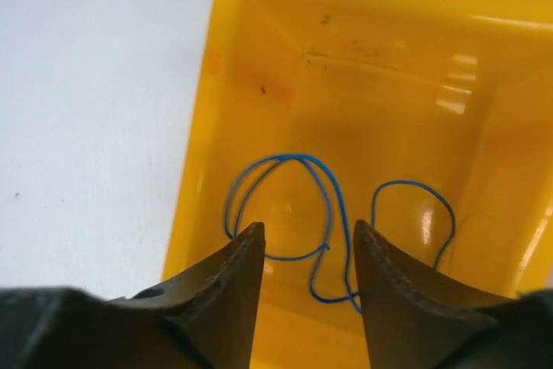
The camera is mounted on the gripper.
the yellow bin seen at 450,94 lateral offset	Right by 6.9 centimeters.
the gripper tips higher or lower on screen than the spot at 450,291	Higher.
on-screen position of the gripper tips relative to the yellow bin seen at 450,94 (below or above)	Below.
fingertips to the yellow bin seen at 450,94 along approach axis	5.2 centimeters.
